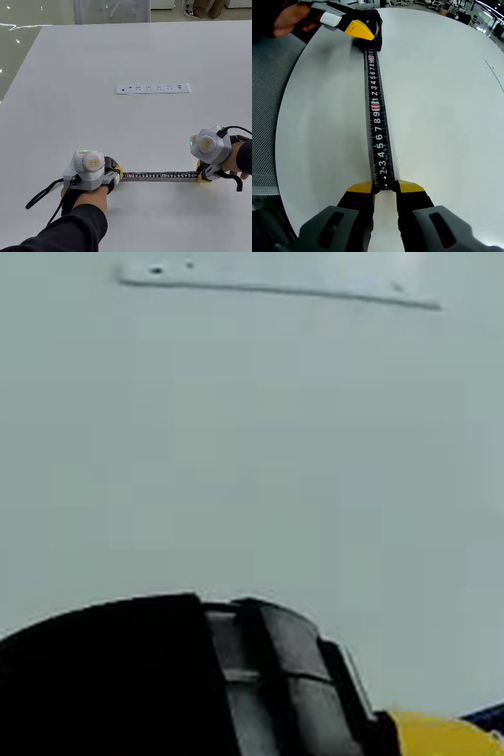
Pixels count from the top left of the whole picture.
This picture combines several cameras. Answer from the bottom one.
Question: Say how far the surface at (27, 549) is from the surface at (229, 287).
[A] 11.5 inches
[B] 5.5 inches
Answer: [A]

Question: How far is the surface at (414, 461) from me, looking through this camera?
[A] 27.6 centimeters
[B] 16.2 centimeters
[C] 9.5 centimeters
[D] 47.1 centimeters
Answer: [A]

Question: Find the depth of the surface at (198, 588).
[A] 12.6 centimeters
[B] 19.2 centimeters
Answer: [B]

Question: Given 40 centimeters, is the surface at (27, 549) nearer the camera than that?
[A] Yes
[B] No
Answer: [A]

